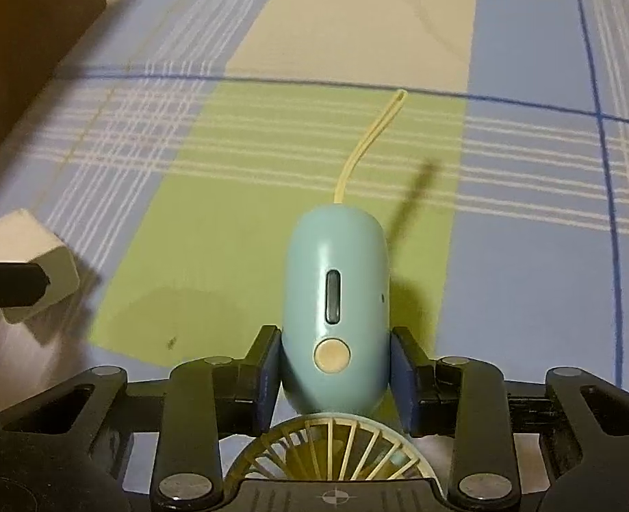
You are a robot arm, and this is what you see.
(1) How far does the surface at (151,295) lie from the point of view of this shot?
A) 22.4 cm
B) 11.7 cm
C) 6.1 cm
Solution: A
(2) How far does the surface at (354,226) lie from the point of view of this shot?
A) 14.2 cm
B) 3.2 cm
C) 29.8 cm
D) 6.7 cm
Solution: A
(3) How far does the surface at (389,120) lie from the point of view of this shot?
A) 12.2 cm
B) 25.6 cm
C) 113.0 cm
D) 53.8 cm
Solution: B
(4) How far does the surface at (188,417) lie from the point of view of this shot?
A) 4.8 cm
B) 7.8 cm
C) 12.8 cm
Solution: B
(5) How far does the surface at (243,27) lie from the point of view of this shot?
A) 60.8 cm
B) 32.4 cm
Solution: B
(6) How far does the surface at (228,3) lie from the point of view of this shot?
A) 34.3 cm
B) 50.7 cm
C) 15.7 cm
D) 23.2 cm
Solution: A
